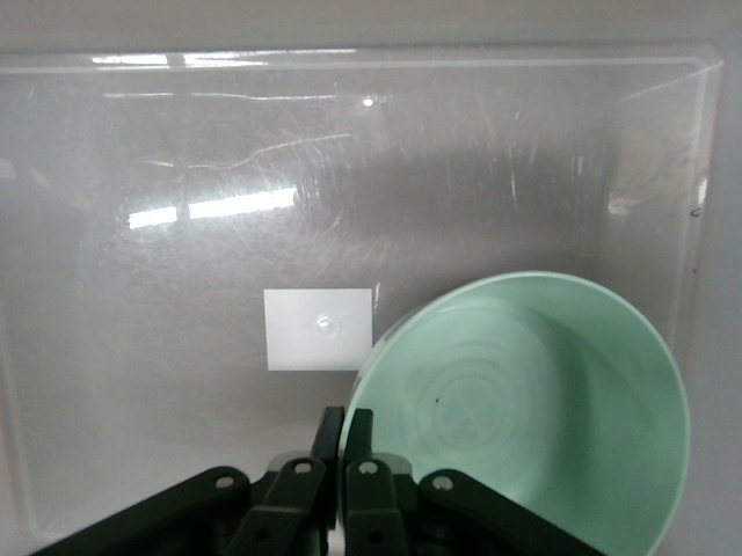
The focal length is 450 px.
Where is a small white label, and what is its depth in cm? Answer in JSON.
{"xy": [318, 329], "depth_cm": 19.0}
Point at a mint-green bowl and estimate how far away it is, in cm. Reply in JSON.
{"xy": [529, 382], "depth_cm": 18.1}
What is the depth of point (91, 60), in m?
0.171
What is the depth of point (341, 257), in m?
0.184
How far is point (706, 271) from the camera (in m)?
0.177
